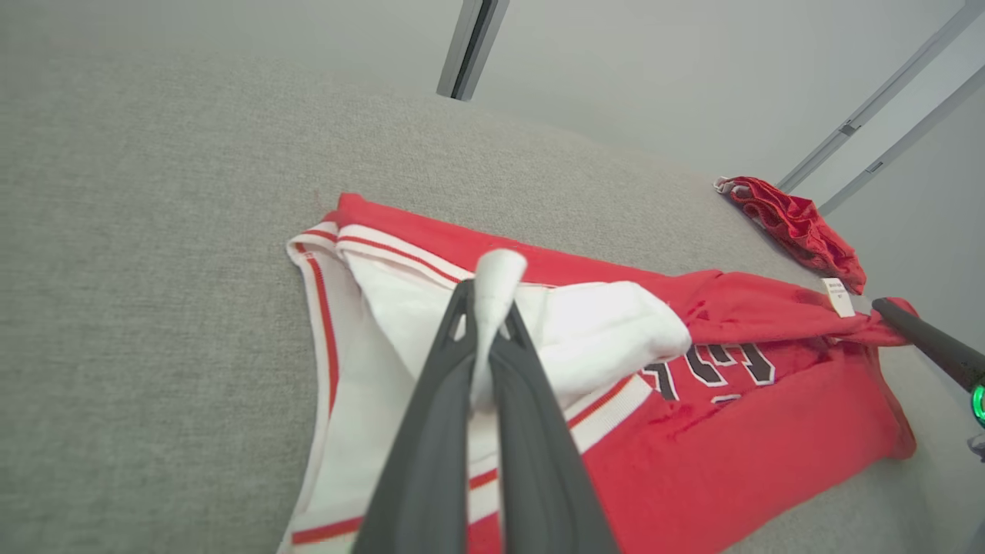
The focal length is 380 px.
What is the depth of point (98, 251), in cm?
14.5
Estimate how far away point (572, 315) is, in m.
0.143
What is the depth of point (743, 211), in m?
0.481
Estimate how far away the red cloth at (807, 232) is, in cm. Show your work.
Actual size ≈ 18.9 cm
Endpoints: (743, 176), (864, 283)
Apparent size = √((864 - 743)² + (283 - 176)²) = 162 px
Depth = focal length · actual size / apparent size = 380 · 18.9 / 162 = 44.3 cm
